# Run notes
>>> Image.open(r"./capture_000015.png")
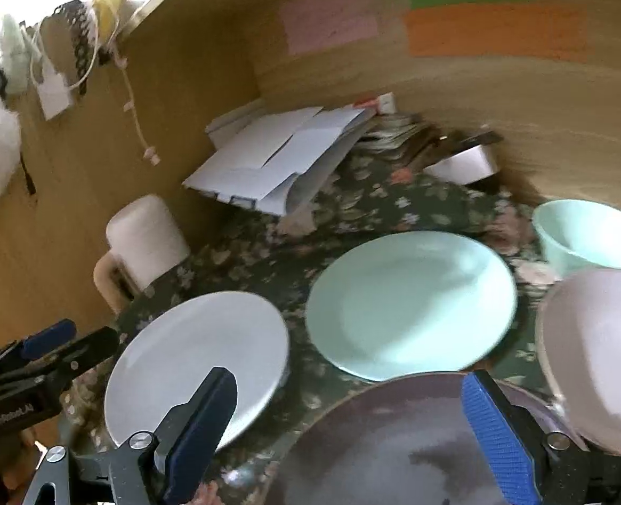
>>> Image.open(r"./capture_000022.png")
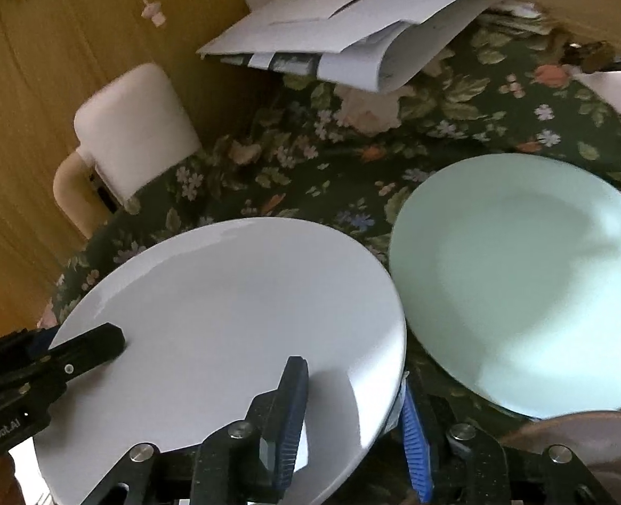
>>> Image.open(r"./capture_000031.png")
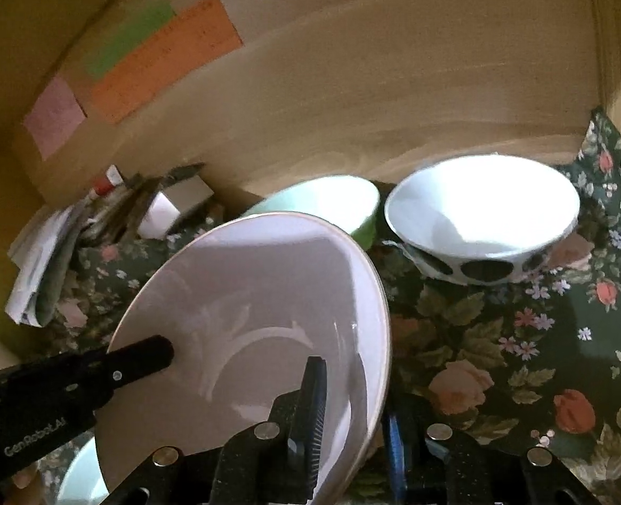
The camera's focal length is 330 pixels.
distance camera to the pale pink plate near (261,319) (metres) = 0.170
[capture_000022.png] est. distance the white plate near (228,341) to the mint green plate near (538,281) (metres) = 0.168
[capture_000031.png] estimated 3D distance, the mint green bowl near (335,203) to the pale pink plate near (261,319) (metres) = 0.179
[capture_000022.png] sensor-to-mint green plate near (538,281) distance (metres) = 0.151
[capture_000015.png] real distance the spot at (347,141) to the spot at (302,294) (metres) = 0.162
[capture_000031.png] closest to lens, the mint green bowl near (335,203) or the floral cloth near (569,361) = floral cloth
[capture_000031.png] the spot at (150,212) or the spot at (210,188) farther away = spot at (210,188)
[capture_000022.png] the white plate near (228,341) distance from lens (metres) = 0.150
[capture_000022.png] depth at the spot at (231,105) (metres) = 0.295
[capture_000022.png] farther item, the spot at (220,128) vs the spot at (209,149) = spot at (220,128)
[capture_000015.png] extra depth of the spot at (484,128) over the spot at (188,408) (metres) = 0.245
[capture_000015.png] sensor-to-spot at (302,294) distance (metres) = 0.340
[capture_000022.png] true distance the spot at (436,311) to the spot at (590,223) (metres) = 0.134
